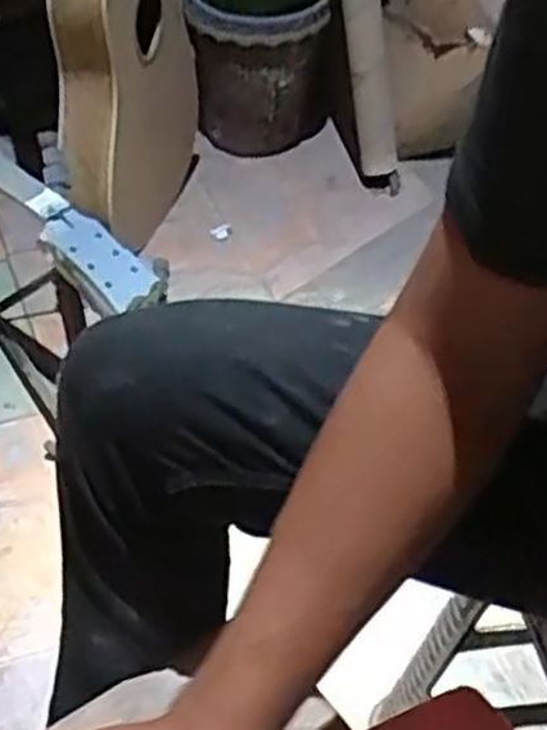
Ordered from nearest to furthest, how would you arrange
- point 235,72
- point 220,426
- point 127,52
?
point 220,426
point 127,52
point 235,72

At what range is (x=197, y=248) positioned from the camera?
1594 millimetres

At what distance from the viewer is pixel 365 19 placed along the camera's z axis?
1.631m

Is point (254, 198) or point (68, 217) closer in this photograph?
point (68, 217)

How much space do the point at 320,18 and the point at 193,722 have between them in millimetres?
1442

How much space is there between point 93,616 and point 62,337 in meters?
0.974

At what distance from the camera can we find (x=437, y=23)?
168.0 cm

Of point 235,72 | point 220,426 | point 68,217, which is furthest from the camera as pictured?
point 235,72

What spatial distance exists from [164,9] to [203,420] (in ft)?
3.724

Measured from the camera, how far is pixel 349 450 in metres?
0.424

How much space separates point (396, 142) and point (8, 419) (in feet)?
2.911

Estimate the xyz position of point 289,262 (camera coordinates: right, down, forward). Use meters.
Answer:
(0.023, -0.167, 1.599)

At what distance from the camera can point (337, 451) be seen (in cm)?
43.1

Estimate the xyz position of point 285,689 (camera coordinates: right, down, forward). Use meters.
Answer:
(0.006, 0.151, 0.412)

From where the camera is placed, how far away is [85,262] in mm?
1117

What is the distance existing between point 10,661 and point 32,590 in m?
0.102

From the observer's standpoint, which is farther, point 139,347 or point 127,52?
point 127,52

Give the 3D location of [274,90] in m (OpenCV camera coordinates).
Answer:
(-0.006, -0.483, 1.736)

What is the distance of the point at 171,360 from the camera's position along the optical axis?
1.664ft

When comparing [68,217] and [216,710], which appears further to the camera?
[68,217]

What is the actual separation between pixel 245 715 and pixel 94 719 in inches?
8.15

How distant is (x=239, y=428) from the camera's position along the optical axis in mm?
505

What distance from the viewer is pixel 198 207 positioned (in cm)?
168.7
